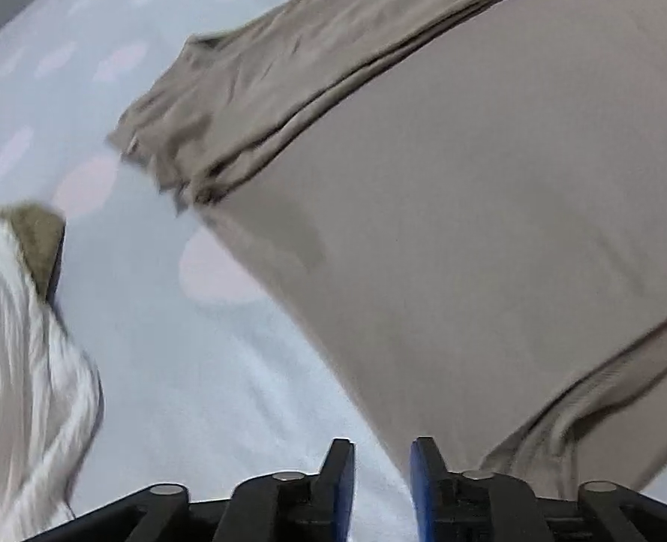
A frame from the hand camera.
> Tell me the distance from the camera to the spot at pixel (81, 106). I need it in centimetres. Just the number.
51.2
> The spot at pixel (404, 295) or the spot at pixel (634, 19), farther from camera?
spot at pixel (634, 19)
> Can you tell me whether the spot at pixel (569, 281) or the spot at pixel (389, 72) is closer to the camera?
spot at pixel (569, 281)
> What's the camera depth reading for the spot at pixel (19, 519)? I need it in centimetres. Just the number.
23.9
